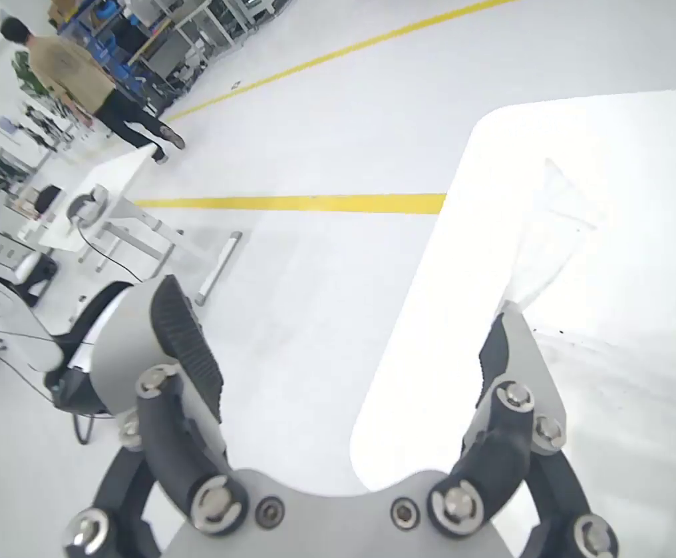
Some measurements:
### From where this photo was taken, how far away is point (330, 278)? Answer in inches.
52.9 in.

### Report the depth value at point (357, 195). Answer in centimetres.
151.0 cm.

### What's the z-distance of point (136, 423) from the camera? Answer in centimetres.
7.8 cm.

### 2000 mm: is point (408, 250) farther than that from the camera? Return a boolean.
False

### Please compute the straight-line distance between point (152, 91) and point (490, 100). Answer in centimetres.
487.4 cm.

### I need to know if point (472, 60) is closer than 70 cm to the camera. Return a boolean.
False

